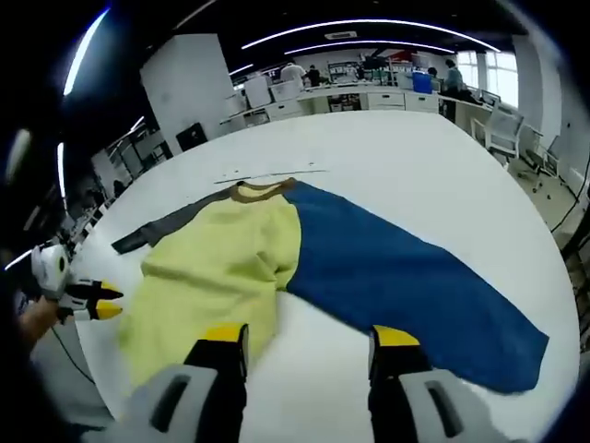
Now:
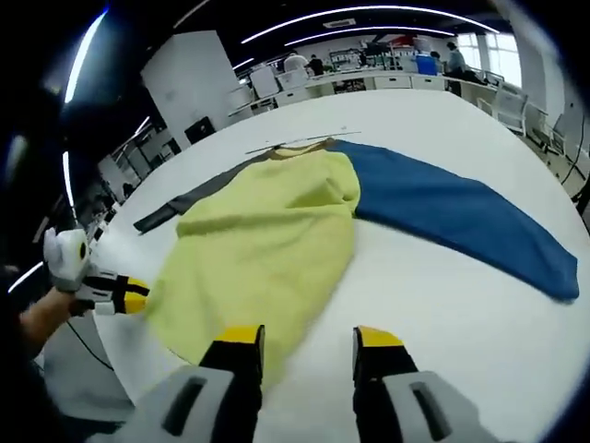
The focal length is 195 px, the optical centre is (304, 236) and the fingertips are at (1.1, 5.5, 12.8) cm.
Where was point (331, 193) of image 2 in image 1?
[263, 268]
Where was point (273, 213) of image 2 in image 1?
[212, 279]
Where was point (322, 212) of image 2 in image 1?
[249, 290]
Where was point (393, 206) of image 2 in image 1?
[330, 284]
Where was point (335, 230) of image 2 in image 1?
[257, 311]
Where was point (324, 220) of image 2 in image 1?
[250, 299]
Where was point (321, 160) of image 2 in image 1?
[271, 213]
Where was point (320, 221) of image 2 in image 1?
[246, 299]
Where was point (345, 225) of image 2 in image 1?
[267, 307]
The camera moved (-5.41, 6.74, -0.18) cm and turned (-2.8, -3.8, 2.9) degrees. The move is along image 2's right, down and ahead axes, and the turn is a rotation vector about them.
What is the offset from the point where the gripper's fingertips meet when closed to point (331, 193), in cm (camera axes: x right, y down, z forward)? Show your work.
In image 1: (263, 268)
Lens distortion: small
Corrected for the turn = (263, 268) rotated by (2.8, 3.8, -2.9) degrees = (278, 260)
Disparity in y = 260 − 193 = 67 px
Pixels from centre = 260 − 236 = 24 px
Depth = (focal length × move down − pixels from centre × move ahead) ÷ disparity = (195 × 6.74 − 24 × (-0.18)) ÷ 67 = (1314.3 − (-4.32)) ÷ 67 = 1318.62 ÷ 67 = 19.7 cm
Right of the camera ≈ 2.7 cm
Down from the camera ≈ -4.5 cm
From the fingertips = (right, down, depth) − fingertips = (2.7, -4.5, 19.7) − (1.1, 5.5, 12.8) = (1.6, -10.0, 6.9) cm
Would closing now pinch that exact spot? no
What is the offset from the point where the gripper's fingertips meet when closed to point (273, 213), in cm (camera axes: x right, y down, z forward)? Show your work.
In image 1: (212, 279)
Lens distortion: too large to triangulate
Depth ≈ 21.1 cm
Right of the camera ≈ -3.5 cm
Down from the camera ≈ -2.6 cm
From the fingertips = (right, down, depth) − fingertips = (-3.5, -2.6, 21.1) − (1.1, 5.5, 12.8) = (-4.6, -8.1, 8.3) cm
Would closing now pinch that exact spot? no
